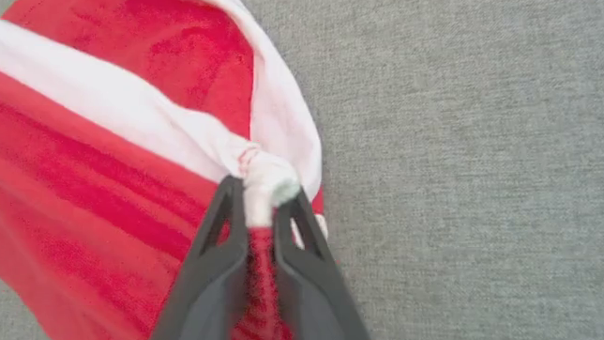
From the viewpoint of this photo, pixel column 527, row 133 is 6.5 inches away.
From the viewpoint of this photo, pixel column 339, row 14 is 8.1 inches away.
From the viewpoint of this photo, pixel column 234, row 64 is 7.9 inches away.
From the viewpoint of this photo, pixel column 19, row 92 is 6.3 inches away.
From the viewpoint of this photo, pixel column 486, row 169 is 6.6 inches away.
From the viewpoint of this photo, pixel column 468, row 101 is 6.9 inches away.
